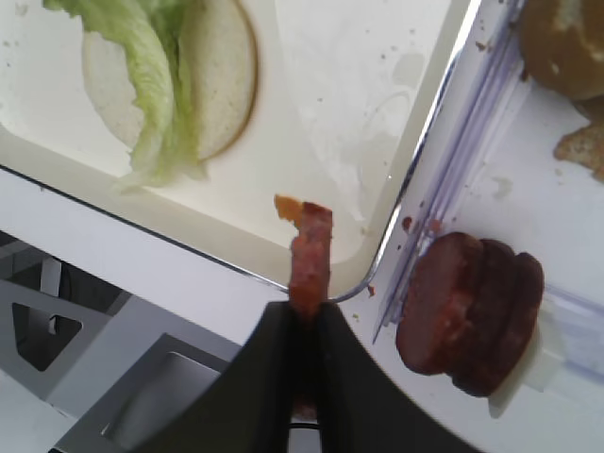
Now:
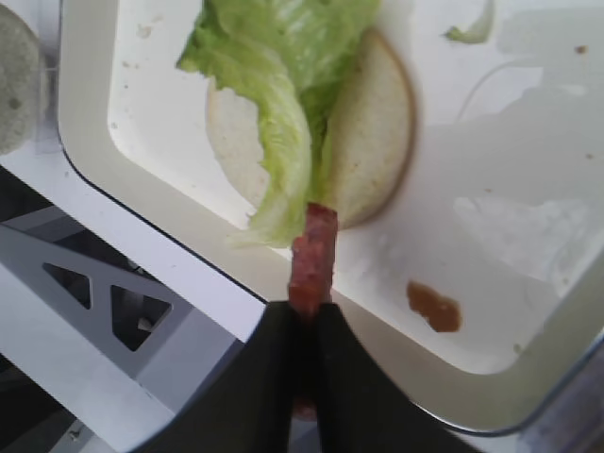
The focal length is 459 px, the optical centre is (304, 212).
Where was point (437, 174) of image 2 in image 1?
[281, 93]
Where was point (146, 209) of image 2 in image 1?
[34, 171]
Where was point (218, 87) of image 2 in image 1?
[85, 29]
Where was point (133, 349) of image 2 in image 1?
[42, 369]
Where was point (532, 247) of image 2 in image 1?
[359, 140]
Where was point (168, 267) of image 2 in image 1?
[64, 239]
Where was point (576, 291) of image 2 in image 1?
[395, 168]
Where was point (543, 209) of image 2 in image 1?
[360, 106]
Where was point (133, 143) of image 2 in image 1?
[18, 119]
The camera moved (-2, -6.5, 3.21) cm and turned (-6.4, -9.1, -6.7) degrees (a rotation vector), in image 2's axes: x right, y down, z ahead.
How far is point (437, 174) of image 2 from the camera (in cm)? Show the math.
Same point in image 1: (281, 93)
Lens distortion: small
With the camera's turn undone = (281, 93) rotated by (6.4, 9.1, 6.7) degrees = (372, 38)
Disparity in y = 38 - 174 = -136 px
Pixels from centre = 38 - 212 = -174 px
Depth = (focal length * move down - pixels from centre * move ahead) / disparity = (459 * (-6.5) - (-174) * 3.21) / (-136) = (-2983.5 - (-558.54)) / (-136) = -2424.96 / (-136) = 17.8 cm
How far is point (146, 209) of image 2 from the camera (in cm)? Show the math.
Same point in image 1: (34, 171)
Lens distortion: small
With the camera's turn undone = (34, 171) rotated by (6.4, 9.1, 6.7) degrees = (129, 98)
Disparity in y = 98 - 209 = -111 px
Pixels from centre = 98 - 212 = -114 px
Depth = (focal length * move down - pixels from centre * move ahead) / disparity = (459 * (-6.5) - (-114) * 3.21) / (-111) = (-2983.5 - (-365.94)) / (-111) = -2617.56 / (-111) = 23.6 cm
